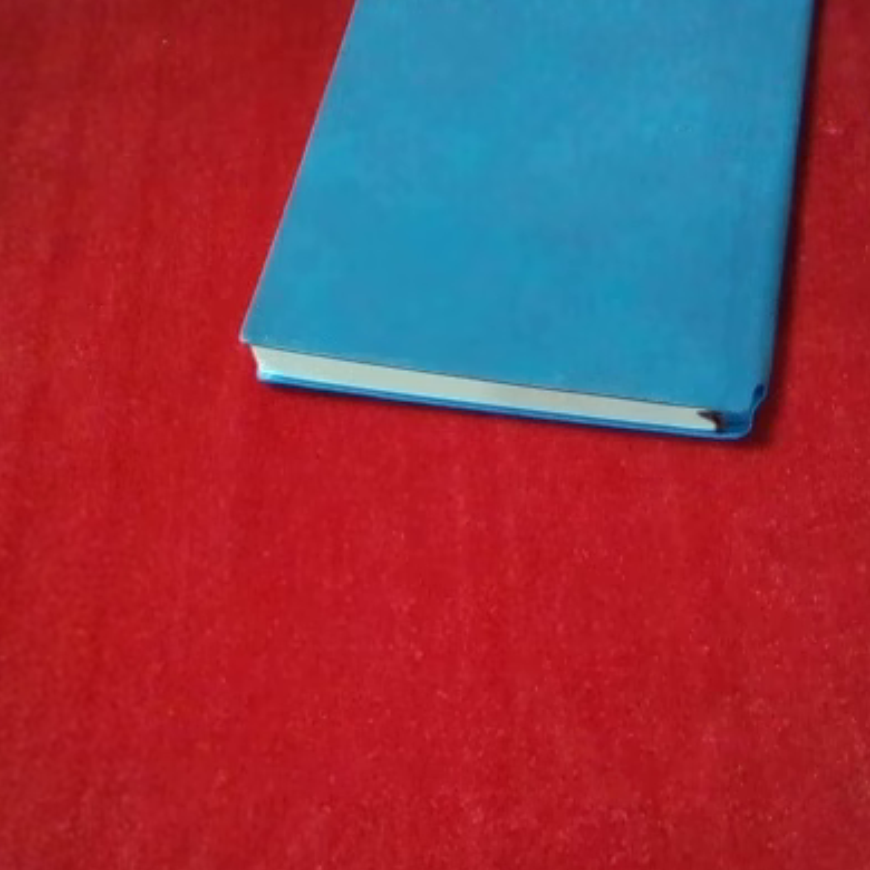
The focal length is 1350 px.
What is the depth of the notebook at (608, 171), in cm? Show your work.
Real size: about 15.4 cm
Endpoints: (311, 137), (790, 193)
Apparent size = sqrt((790 - 311)^2 + (193 - 137)^2) = 482 px
Depth = focal length * real size / apparent size = 1350 * 15.4 / 482 = 43.1 cm
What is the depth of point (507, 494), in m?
0.394
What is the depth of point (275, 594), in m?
0.385
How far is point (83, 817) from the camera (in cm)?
35.7
